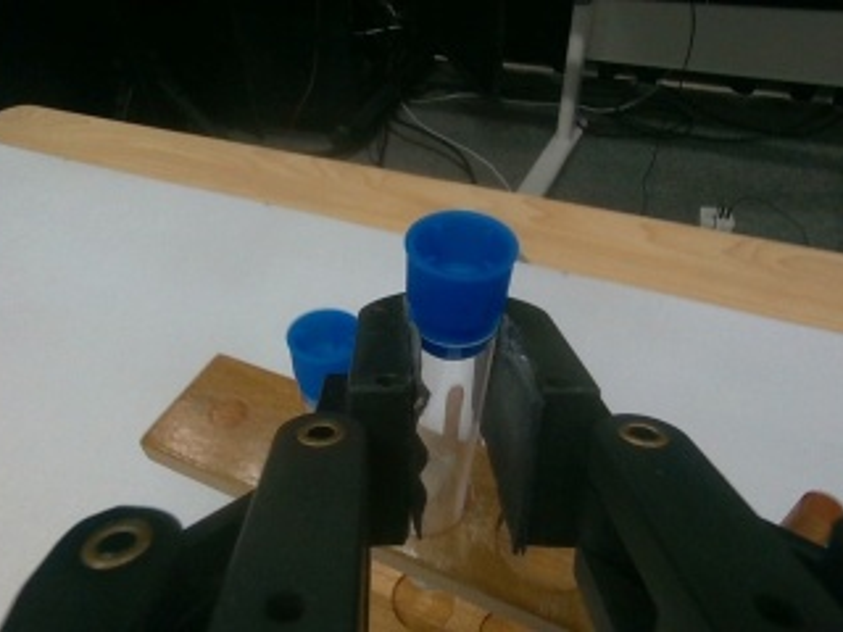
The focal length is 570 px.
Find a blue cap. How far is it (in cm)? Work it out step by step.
Pixel: (459, 243)
Opposite edges: (462, 211), (462, 356)
Size in the image = 356 - 211 = 145 px
Physical size ≈ 2.0 cm
Depth = focal length * physical size / size in the image = 570 * 2.0 / 145 = 7.9 cm
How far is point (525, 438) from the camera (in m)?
0.08
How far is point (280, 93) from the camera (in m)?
1.51
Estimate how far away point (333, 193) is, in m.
0.43
